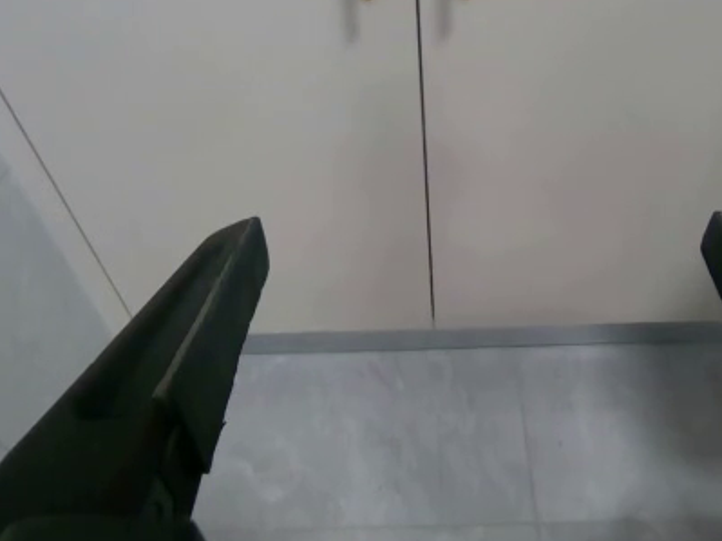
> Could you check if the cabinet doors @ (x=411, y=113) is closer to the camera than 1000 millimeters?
Yep.
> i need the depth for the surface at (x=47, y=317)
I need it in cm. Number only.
72.1
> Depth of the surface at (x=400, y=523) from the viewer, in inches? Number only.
30.1
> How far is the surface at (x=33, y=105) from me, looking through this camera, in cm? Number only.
61.8
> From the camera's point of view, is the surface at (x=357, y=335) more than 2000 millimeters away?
Nope.
